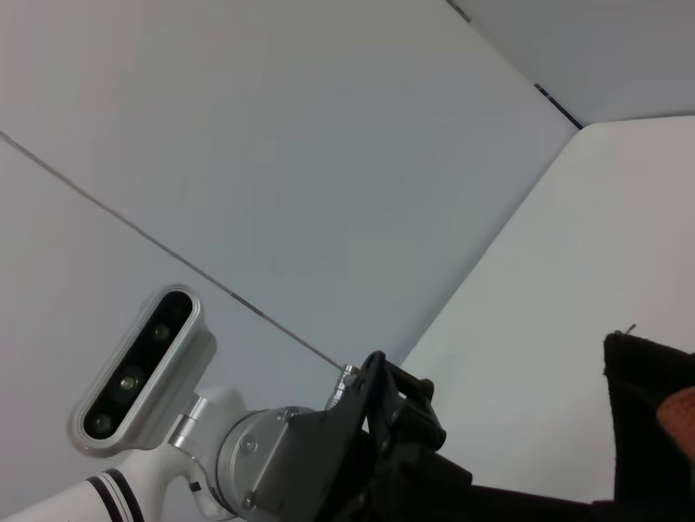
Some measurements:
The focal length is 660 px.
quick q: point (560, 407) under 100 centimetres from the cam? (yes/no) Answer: Yes.
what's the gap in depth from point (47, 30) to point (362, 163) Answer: 10.1 centimetres.
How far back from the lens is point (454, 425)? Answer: 61.7 centimetres.
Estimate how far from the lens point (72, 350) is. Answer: 70.2 centimetres.
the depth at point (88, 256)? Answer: 69.1 centimetres.
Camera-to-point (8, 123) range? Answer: 65.3 centimetres.
